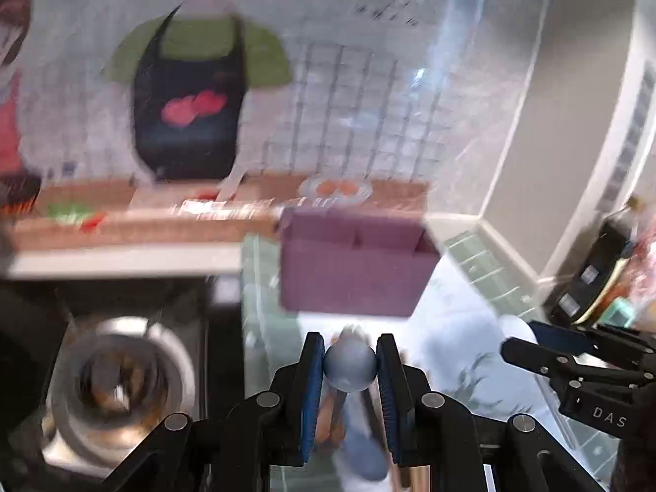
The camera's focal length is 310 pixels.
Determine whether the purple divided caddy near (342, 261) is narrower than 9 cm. no
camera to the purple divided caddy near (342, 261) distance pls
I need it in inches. Looks like 12.9 in.
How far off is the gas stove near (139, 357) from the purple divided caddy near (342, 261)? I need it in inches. Roughly 9.4 in in a straight line.
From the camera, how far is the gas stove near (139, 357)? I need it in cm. It's roughly 23.7 cm from the lens.
